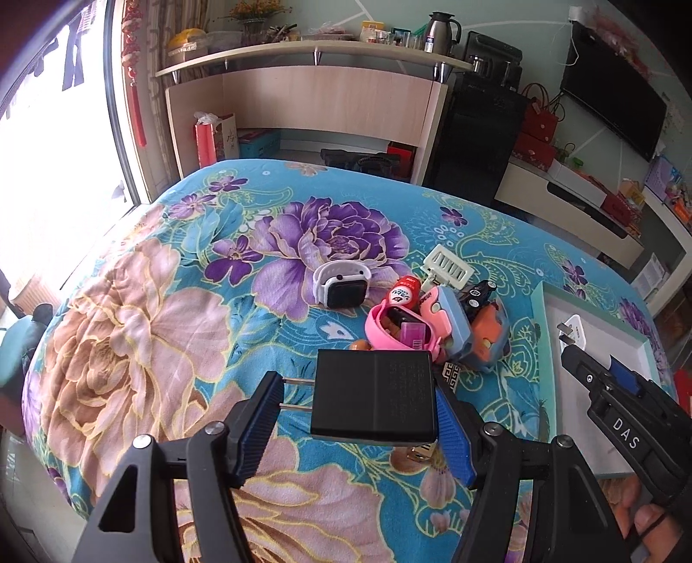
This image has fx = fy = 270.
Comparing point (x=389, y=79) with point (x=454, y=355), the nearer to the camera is point (x=454, y=355).
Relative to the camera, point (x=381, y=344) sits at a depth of 18 centimeters.
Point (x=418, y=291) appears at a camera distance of 25 centimeters.
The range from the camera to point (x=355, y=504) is 14 centimeters.
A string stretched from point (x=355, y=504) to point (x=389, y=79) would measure 150 centimeters.
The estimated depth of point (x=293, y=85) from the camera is 104 centimeters.
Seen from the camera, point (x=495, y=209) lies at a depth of 125 centimeters.
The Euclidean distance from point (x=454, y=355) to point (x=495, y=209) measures 140 centimeters.
